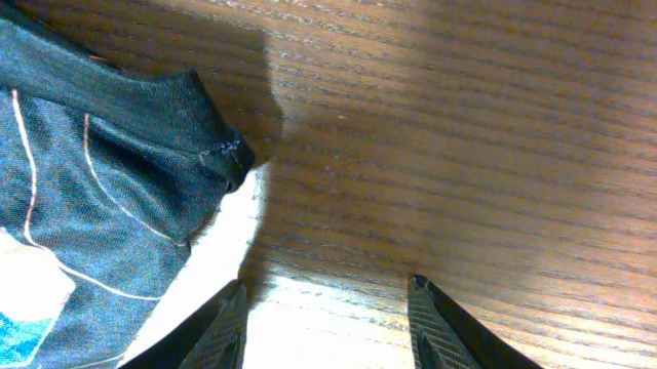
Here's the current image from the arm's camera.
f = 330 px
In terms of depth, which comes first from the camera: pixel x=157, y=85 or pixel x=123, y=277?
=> pixel x=157, y=85
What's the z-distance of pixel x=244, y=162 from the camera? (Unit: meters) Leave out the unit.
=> 0.09
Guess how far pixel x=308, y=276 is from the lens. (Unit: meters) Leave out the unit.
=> 0.10
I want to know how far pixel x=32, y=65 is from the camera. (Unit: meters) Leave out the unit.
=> 0.08
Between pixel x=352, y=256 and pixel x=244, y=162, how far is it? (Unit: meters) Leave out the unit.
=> 0.04
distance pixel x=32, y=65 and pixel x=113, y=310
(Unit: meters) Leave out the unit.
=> 0.07
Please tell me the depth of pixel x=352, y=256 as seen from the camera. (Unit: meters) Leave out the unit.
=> 0.09
